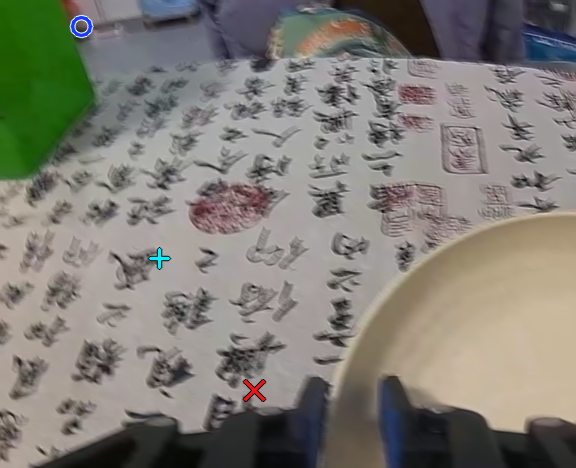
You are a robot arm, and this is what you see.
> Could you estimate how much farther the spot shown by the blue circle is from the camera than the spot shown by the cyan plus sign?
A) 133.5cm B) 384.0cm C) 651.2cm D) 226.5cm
D) 226.5cm
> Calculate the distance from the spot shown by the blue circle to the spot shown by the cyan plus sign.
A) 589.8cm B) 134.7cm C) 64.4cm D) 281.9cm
D) 281.9cm
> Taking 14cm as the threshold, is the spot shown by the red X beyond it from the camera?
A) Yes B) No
A) Yes
